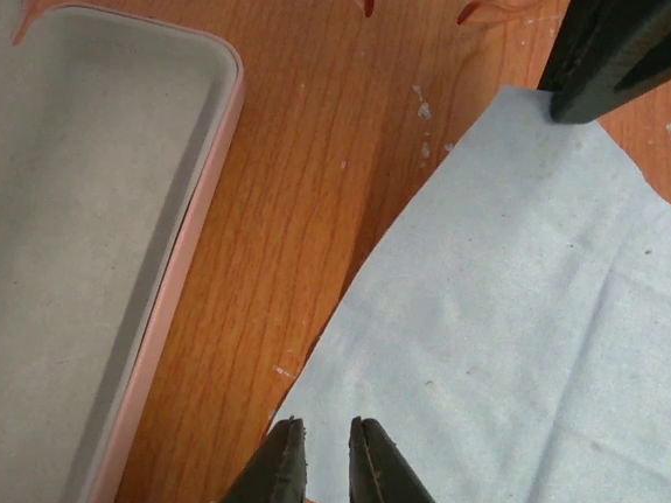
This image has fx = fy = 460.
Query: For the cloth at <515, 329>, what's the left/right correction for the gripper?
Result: 5.9 centimeters right
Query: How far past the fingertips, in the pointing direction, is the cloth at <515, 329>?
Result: roughly 5.2 centimeters
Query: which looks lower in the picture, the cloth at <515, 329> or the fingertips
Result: the fingertips
